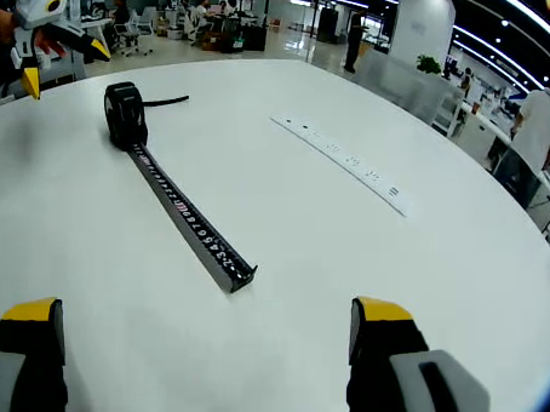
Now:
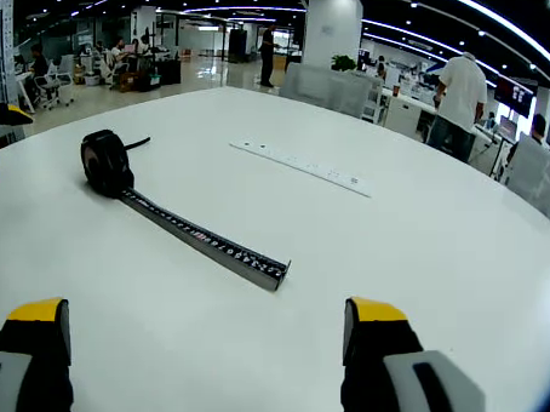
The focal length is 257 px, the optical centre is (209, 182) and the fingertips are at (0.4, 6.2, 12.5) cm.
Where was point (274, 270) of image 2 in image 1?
[237, 270]
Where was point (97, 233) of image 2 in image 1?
[96, 183]
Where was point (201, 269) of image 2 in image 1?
[171, 247]
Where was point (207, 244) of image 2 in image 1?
[184, 218]
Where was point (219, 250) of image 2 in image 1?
[192, 229]
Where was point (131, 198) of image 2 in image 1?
[138, 153]
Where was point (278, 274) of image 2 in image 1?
[240, 276]
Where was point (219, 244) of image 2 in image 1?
[196, 221]
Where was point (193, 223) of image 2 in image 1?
[181, 191]
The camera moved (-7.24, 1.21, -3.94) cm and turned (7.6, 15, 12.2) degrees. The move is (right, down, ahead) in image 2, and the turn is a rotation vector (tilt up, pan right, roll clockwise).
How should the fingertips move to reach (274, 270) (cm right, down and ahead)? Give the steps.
In image 1: (237, 270)
Lens distortion: small
Corrected for the turn = (237, 270) rotated by (-7.6, -15, -12.2) degrees = (192, 308)
Parallax in x = 192 − 274 = -82 px
Pixels from centre = 192 − 209 = -17 px
Depth = (focal length × move right − pixels from centre × move ahead) ÷ parallax = (257 × (-7.24) − (-17) × (-3.94)) ÷ (-82) = (-1860.68 − 66.98) ÷ (-82) = -1927.66 ÷ (-82) = 23.5 cm
Right of the camera ≈ 6.4 cm
Down from the camera ≈ 8.6 cm
Offset = (right, down, depth) − fingertips = (6.4, 8.6, 23.5) − (0.4, 6.2, 12.5) = (6.0, 2.4, 11.0) cm
If I closed now, would that point be between the fingertips? no
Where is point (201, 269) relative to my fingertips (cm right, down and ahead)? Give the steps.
In image 1: (171, 247)
Lens distortion: small
Corrected for the turn = (171, 247) rotated by (-7.6, -15, -12.2) degrees = (115, 306)
Parallax in x = 115 − 201 = -86 px
Pixels from centre = 115 − 209 = -94 px
Depth = (focal length × move right − pixels from centre × move ahead) ÷ parallax = (257 × (-7.24) − (-94) × (-3.94)) ÷ (-86) = (-1860.68 − 370.36) ÷ (-86) = -2231.04 ÷ (-86) = 25.9 cm
Right of the camera ≈ -0.8 cm
Down from the camera ≈ 9.2 cm
Offset = (right, down, depth) − fingertips = (-0.8, 9.2, 25.9) − (0.4, 6.2, 12.5) = (-1.2, 3.0, 13.4) cm
If I closed now, would that point be between the fingertips? no
